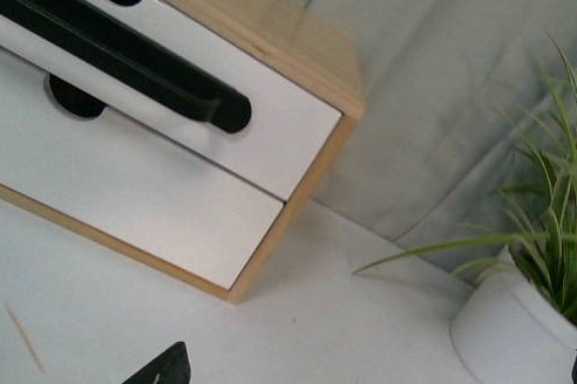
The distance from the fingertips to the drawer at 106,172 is 0.306 metres.
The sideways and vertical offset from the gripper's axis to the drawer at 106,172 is 0.175 metres left and 0.052 metres down.
